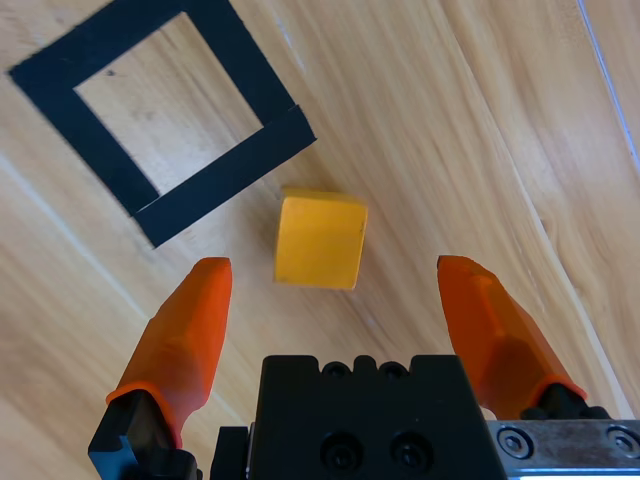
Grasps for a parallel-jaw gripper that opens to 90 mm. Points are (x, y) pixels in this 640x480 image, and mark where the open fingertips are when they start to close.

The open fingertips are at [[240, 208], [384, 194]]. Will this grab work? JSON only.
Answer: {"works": true}

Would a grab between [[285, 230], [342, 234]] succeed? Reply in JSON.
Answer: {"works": false, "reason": "too_narrow"}

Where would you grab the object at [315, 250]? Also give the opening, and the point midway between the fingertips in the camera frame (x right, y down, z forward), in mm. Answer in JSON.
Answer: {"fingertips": [[254, 226], [371, 238]], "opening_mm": 62, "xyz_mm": [-3, -8, 206]}

